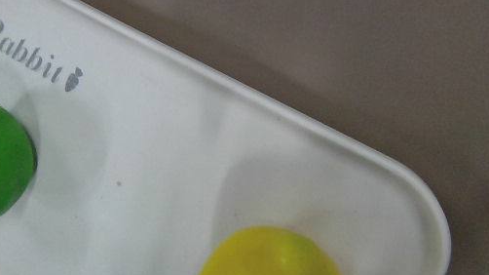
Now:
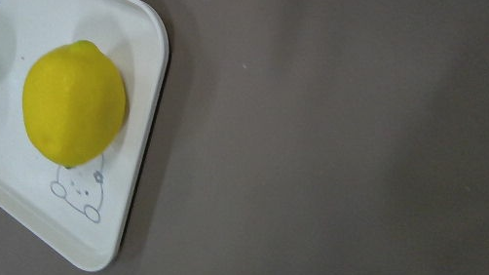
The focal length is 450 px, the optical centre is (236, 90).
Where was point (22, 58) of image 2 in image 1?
[118, 181]
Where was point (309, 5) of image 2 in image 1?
out of view
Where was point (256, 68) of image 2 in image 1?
out of view
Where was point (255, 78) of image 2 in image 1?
out of view
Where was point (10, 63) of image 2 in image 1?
[92, 184]
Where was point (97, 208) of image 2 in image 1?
out of view
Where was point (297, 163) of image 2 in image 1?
out of view
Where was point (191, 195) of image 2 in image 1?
out of view
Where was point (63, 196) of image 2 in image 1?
out of view
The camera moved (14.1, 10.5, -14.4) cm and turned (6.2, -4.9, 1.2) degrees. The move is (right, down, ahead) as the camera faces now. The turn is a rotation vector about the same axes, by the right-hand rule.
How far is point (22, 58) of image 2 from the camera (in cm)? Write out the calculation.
In image 1: (118, 181)
Lens distortion: small
Corrected for the turn = (118, 181) rotated by (-6.2, 4.9, -1.2) degrees = (158, 233)
Parallax in y = 233 - 58 = 175 px
Pixels from centre = 233 - 90 = 143 px
Depth = (focal length · move down - pixels from centre · move ahead) / parallax = (450 · 10.5 - 143 · (-14.4)) / 175 = (4725 - (-2059.2)) / 175 = 6784.2 / 175 = 38.8 cm
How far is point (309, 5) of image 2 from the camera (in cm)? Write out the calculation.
In image 1: out of view, so can't triangulate
Depth by eye ≈ 25.6 cm
